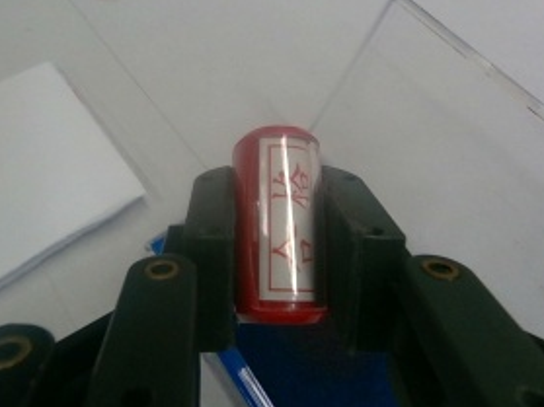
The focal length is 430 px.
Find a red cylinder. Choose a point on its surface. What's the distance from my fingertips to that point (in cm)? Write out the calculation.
Where the fingertips would meet: pixel (270, 203), depth ≈ 11.2 cm
Red cylinder: pixel (279, 298), depth ≈ 8.7 cm
Forward = object depth − fingertip depth = 8.7 − 11.2 = -2.5 cm
Right of the fingertips ≈ 0.0 cm
Down from the fingertips ≈ 1.8 cm
Straight-line distance = √(forward² + right² + down²) = √((-2.5)² + 0.0² + 1.8²) = 3.1 cm
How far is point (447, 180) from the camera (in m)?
0.22
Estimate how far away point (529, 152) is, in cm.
22.3
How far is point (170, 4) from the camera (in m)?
0.28
